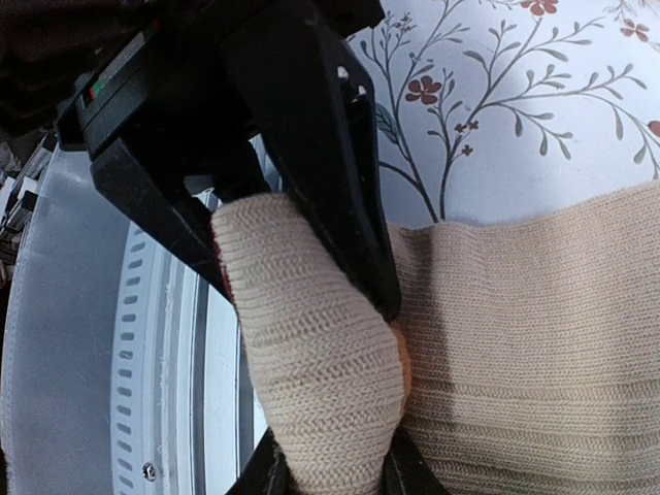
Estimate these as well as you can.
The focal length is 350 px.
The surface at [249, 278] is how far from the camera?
7 cm

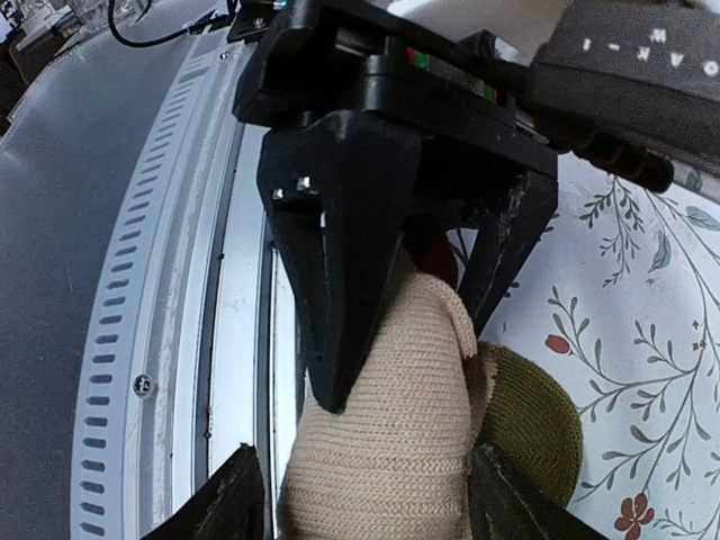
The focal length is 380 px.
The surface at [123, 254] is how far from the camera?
20 cm

